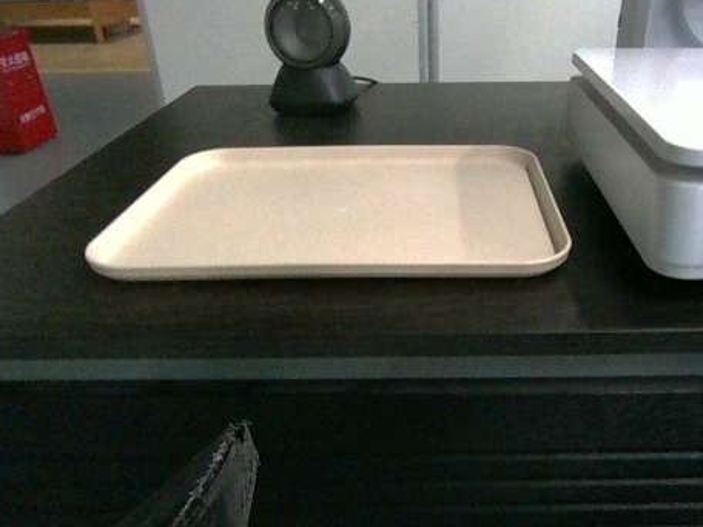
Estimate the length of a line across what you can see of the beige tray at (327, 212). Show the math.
Real size ≈ 30.6 cm
Edges: (118, 215), (558, 209)
Size in the image = √((558 − 118)² + (215 − 209)²) = 440 px
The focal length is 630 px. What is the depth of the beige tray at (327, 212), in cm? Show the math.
Distance = focal length × real size / size in the image = 630 × 30.6 / 440 = 43.8 cm
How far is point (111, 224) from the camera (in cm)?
41.6
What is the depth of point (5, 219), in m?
0.461
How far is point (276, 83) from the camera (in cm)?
69.4
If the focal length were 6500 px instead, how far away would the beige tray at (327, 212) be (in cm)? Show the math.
Distance = focal length × real size / size in the image = 6500 × 30.6 / 440 = 452.0 cm
